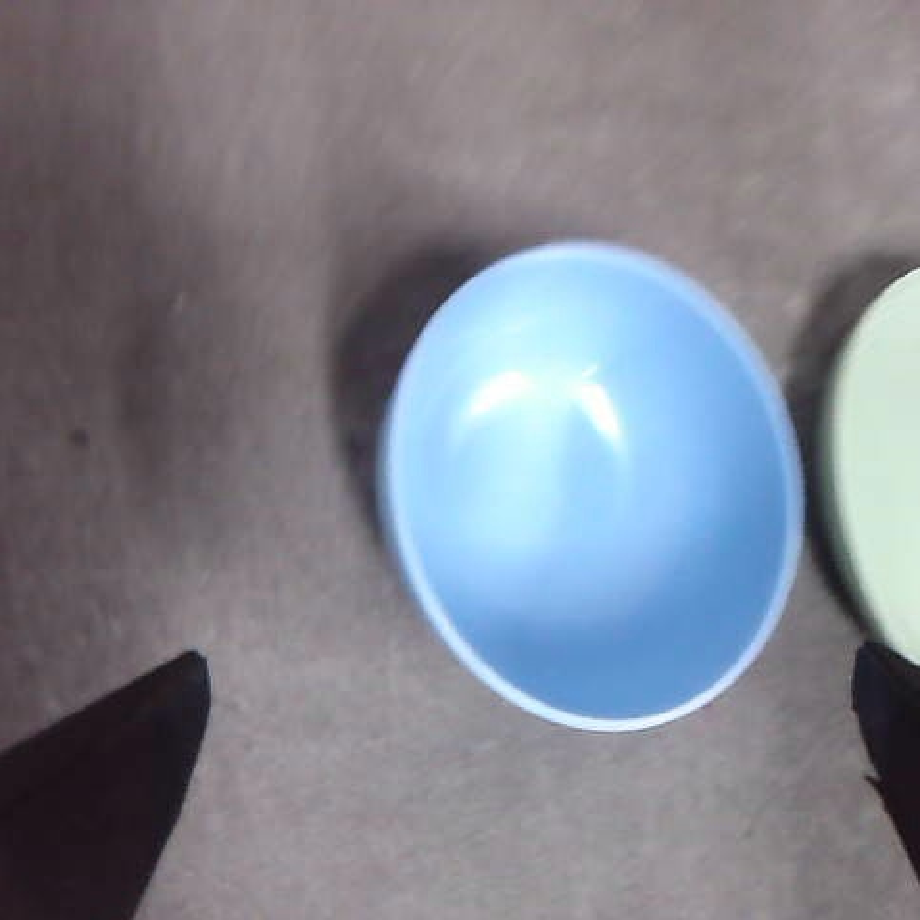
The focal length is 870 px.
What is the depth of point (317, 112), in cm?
27.7
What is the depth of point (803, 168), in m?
0.381
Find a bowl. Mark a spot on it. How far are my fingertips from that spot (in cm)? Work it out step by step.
Where the fingertips would meet: pixel (542, 671), depth ≈ 12.3 cm
Bowl: pixel (590, 479), depth ≈ 29.6 cm
Forward = object depth − fingertip depth = 29.6 − 12.3 = 17.3 cm
Right of the fingertips ≈ 1.8 cm
Down from the fingertips ≈ -2.4 cm
Distance = √(forward² + right² + down²) = √(17.3² + 1.8² + (-2.4)²) = 17.6 cm
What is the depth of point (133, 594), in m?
0.230
